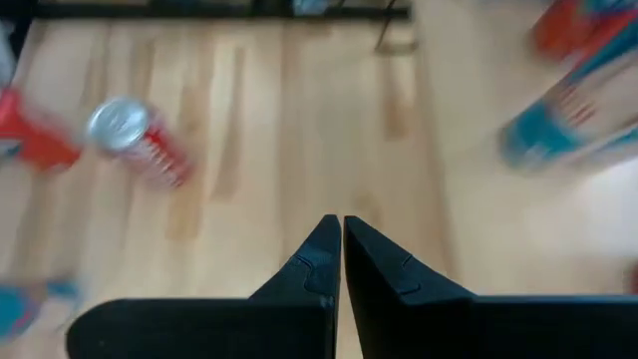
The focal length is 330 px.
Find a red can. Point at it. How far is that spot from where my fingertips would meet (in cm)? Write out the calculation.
Where the fingertips would meet: at (348, 231), depth ≈ 10.9 cm
Red can: at (127, 125), depth ≈ 29.7 cm
Forward = object depth - fingertip depth = 29.7 - 10.9 = 18.8 cm
Right of the fingertips ≈ -18.6 cm
Down from the fingertips ≈ -6.6 cm
Straight-line distance = sqrt(forward^2 + right^2 + down^2) = sqrt(18.8^2 + (-18.6)^2 + (-6.6)^2) = 27.3 cm
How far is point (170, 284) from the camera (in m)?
0.368
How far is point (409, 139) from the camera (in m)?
0.440
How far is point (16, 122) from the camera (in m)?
0.318
